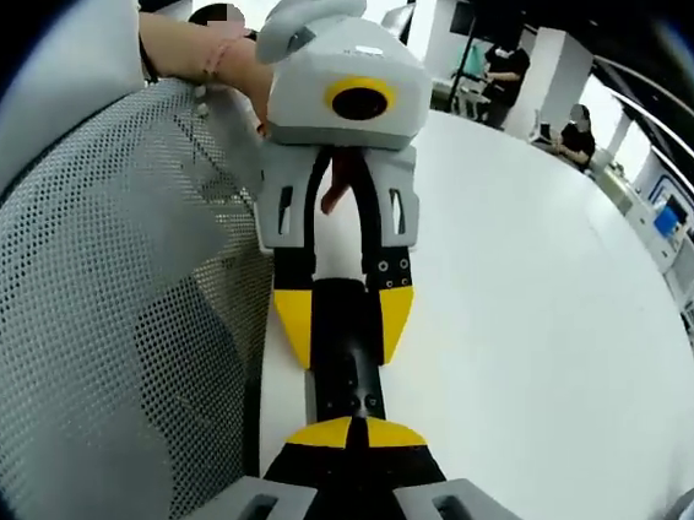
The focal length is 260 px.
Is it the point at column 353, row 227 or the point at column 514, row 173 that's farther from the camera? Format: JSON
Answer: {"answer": "point at column 514, row 173"}
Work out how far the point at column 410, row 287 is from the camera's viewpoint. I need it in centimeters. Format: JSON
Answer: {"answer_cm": 13.8}
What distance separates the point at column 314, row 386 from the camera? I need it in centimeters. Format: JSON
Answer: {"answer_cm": 13.8}
